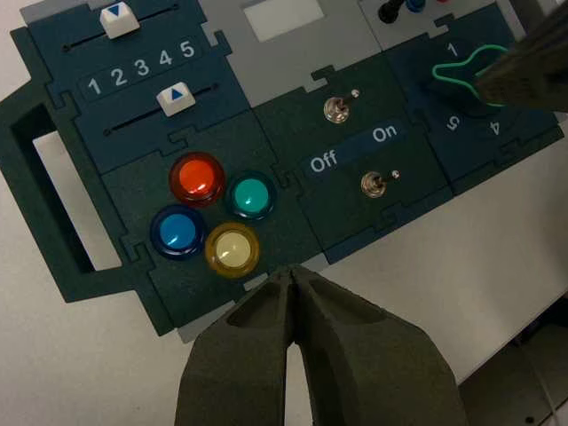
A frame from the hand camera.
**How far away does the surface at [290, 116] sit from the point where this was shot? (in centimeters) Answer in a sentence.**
Along the camera's viewing axis, the surface at [290, 116] is 24.5 cm out.

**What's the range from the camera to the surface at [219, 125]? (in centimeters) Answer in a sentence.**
From where the picture was taken, the surface at [219, 125] is about 23.5 cm away.

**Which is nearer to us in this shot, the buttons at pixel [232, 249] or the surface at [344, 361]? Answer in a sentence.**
For the buttons at pixel [232, 249] versus the surface at [344, 361], closer to the camera is the surface at [344, 361].

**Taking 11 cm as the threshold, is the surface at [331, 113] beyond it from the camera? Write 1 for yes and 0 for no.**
1

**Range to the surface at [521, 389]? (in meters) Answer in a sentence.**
The range from the camera to the surface at [521, 389] is 0.450 m.

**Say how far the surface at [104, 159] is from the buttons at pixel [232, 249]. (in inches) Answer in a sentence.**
The estimated distance from the buttons at pixel [232, 249] to the surface at [104, 159] is 3.6 in.

